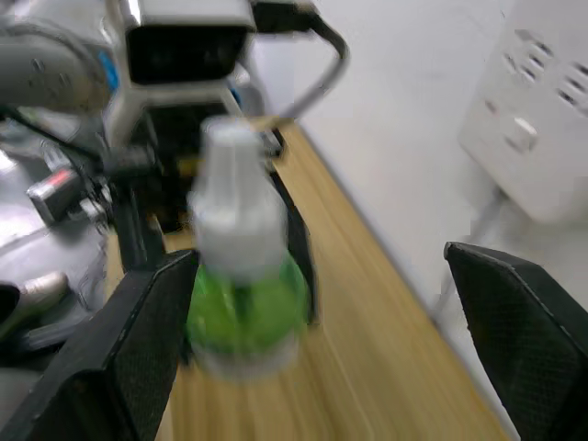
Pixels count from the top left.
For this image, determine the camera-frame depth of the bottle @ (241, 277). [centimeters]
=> 10.6cm
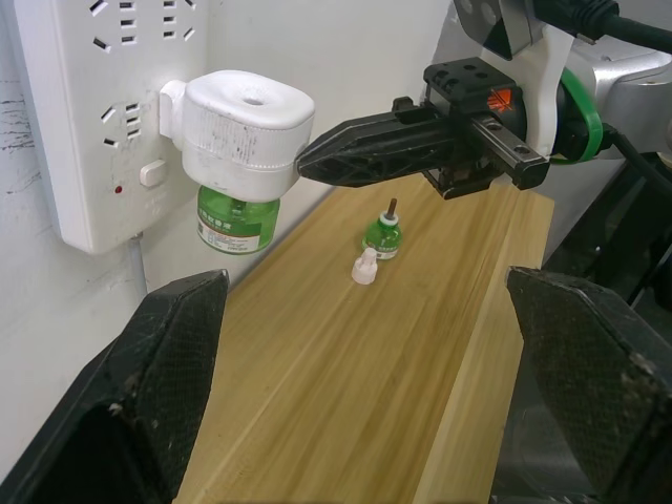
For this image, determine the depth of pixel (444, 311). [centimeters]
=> 45.6cm
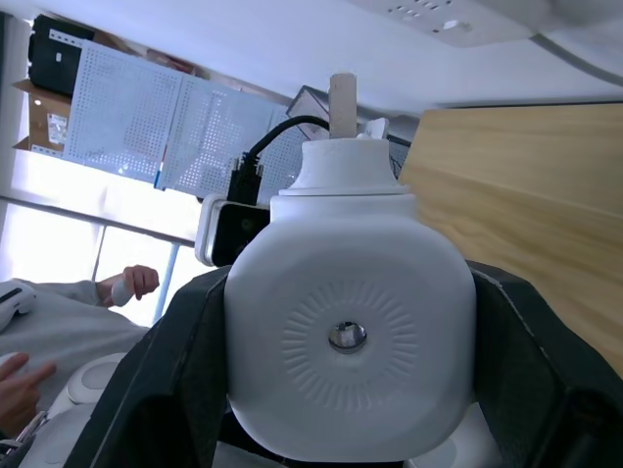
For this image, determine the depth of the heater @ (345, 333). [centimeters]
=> 8.5cm
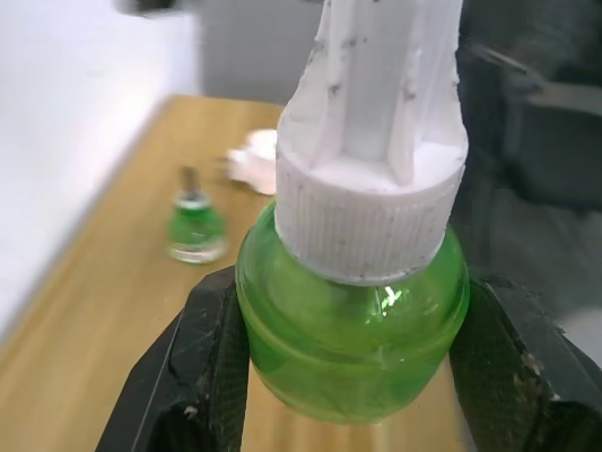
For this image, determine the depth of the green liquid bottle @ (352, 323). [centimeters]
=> 6.7cm
